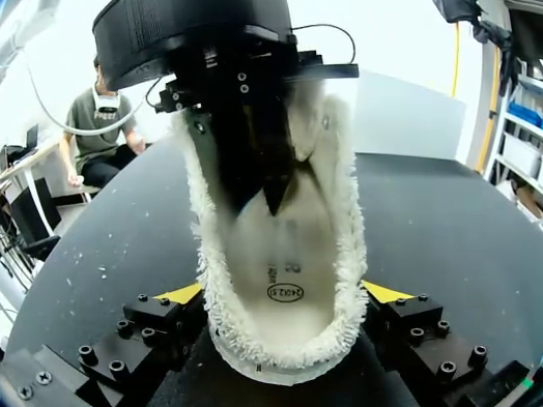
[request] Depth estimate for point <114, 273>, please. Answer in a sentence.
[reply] The distance from the camera to point <114, 273> is 5.0 inches.
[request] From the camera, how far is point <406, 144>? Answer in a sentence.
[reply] The distance from the camera to point <406, 144> comes out to 13.3 inches.
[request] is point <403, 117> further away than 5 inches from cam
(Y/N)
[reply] Y
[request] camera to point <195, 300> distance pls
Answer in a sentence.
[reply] In this image, the depth of point <195, 300> is roughly 3.4 inches.
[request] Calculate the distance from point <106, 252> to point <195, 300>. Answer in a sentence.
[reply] The segment joining point <106, 252> and point <195, 300> has a length of 4.9 inches.
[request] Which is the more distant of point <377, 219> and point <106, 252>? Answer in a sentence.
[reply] Checking point <377, 219> against point <106, 252>, the farther from the camera turns out to be point <377, 219>.
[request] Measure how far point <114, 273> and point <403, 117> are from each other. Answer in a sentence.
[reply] The straight-line distance between point <114, 273> and point <403, 117> is 17.3 inches.
